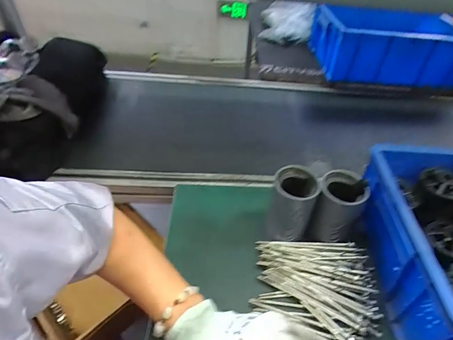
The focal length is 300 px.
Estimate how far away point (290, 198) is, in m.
0.48
